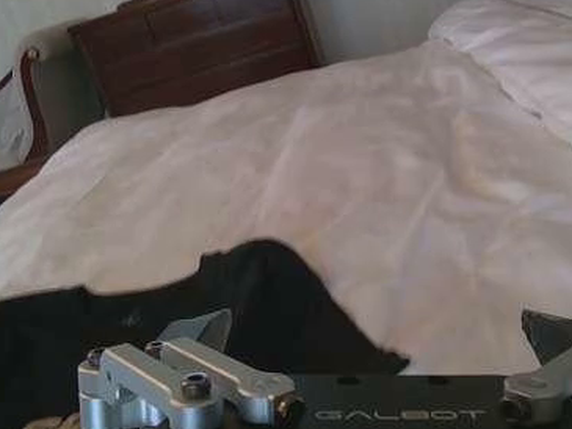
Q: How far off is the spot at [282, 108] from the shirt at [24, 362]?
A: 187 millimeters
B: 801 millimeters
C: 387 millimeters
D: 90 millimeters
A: B: 801 millimeters
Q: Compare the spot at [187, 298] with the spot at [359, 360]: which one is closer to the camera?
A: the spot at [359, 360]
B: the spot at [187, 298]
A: A: the spot at [359, 360]
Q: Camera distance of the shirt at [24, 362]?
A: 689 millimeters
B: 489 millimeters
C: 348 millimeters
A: A: 689 millimeters
